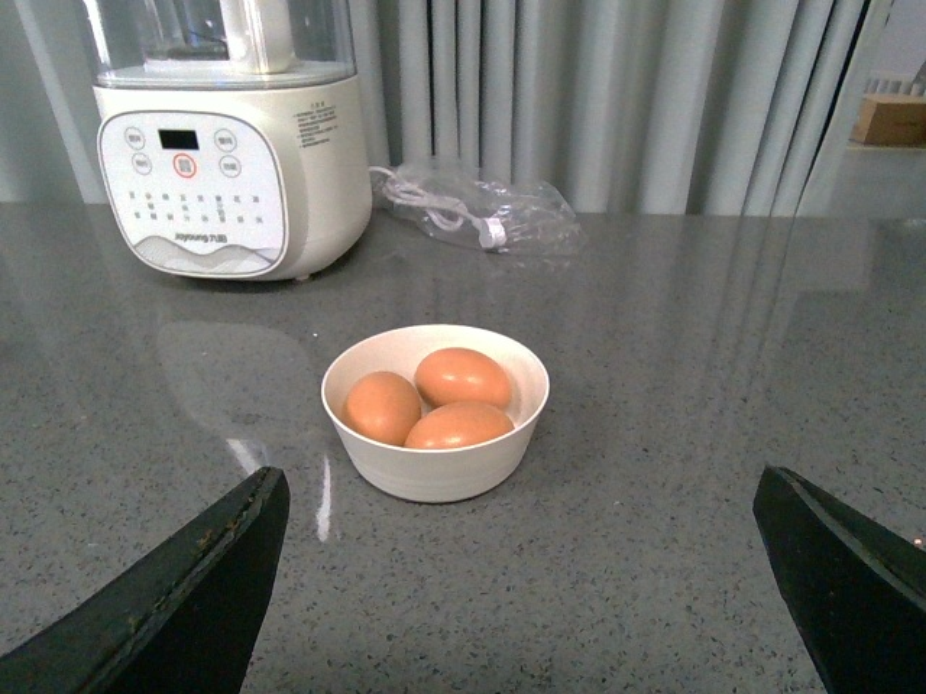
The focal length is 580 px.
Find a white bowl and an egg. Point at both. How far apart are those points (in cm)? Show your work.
White bowl: pixel (457, 473), depth ≈ 27.3 cm
Egg: pixel (381, 411), depth ≈ 29.5 cm
Offset across the image ≈ 4.8 cm
Depth offset = 29.5 - 27.3 = 2.2 cm
Total distance = √(offset across the image² + depth offset²) = √(4.8² + 2.2²) = 5.3 cm
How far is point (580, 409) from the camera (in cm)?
36.2
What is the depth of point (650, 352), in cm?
42.5
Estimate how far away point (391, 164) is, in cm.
72.3
